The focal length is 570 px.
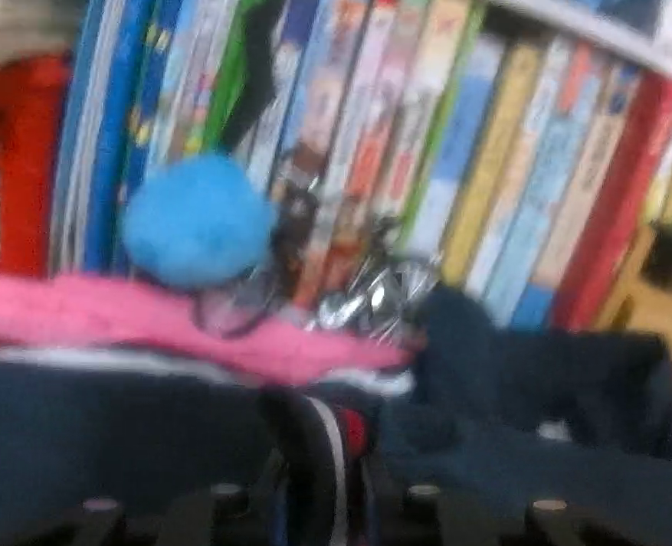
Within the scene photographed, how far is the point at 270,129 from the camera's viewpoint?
32.8cm

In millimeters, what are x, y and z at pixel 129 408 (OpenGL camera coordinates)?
(-84, -54, -219)

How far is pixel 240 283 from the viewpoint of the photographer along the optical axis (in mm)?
320

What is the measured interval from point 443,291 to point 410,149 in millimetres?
93

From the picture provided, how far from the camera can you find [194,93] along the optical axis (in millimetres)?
297

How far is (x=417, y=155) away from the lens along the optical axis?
0.350m

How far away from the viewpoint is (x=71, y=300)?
30.6cm

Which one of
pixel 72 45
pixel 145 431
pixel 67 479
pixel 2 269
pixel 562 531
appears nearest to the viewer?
pixel 562 531

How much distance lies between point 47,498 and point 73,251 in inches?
7.34

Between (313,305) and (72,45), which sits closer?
(72,45)

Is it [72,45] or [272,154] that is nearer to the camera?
[72,45]

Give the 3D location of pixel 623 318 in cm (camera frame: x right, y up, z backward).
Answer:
(19.6, -2.8, -35.6)

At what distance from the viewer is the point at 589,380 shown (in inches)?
12.56

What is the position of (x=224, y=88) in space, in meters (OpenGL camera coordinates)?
(-0.060, 0.102, -0.301)

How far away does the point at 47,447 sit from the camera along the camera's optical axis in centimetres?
19.0

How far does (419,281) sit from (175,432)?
0.189 metres

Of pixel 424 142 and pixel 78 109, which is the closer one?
pixel 78 109

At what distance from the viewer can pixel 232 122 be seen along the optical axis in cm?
30.0

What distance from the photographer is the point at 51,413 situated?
208 mm

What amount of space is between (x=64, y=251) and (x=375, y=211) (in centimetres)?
19.4

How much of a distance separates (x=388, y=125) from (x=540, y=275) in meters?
0.150

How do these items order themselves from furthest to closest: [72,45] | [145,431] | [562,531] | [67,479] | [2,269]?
1. [2,269]
2. [72,45]
3. [145,431]
4. [67,479]
5. [562,531]

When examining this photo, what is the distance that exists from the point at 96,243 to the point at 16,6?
150 millimetres
